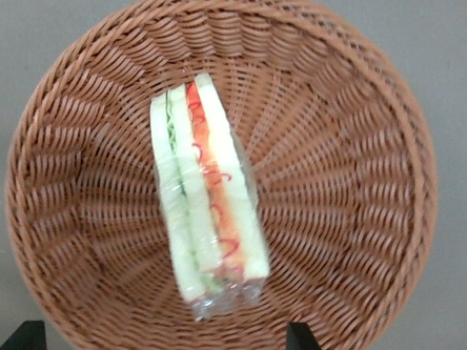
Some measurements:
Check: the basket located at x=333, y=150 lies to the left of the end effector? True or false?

false

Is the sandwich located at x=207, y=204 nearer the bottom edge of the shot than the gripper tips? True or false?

false

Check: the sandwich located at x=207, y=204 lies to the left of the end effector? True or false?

false

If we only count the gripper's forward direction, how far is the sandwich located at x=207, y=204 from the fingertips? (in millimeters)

67 mm

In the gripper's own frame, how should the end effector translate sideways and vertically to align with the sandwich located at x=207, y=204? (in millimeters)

right by 17 mm, up by 38 mm

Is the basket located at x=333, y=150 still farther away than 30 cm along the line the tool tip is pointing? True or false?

false

